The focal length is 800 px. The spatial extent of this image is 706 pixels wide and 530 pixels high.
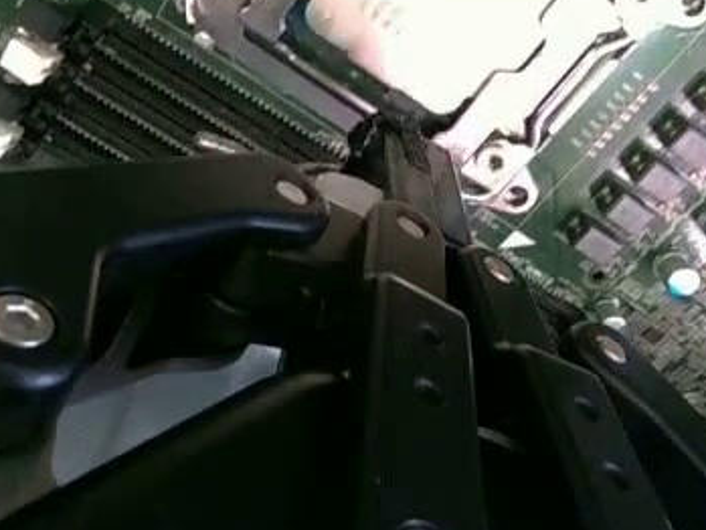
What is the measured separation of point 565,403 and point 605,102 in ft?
0.34

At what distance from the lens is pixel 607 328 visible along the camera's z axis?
0.13 metres

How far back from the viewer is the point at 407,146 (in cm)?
15.1

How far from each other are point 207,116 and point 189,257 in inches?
3.39

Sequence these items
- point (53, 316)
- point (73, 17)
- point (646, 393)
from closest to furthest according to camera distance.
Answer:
1. point (53, 316)
2. point (646, 393)
3. point (73, 17)

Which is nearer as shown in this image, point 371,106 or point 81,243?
point 81,243

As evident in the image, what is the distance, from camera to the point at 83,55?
163mm

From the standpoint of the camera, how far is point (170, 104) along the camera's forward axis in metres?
0.18

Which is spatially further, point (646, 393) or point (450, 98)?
point (450, 98)

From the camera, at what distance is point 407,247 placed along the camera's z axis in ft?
0.38

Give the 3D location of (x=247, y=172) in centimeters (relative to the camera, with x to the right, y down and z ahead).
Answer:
(-1.5, -1.3, 11.4)

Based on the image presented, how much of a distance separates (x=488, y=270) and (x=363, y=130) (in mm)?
49

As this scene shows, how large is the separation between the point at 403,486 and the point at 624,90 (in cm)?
13.3

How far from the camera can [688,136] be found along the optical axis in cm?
17.6

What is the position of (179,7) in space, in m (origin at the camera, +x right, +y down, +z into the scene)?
(-0.037, -0.054, 0.166)

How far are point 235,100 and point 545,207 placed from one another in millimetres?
78

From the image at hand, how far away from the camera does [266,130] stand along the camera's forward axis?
0.18m

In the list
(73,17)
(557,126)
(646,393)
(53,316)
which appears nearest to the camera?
(53,316)

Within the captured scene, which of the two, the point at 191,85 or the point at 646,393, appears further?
the point at 191,85

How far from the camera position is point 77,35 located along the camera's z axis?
0.16 metres

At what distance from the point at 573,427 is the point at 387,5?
10.0 cm

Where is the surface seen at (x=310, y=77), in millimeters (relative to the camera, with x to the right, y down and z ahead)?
(-9, -41, 173)

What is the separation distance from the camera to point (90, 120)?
0.18 m
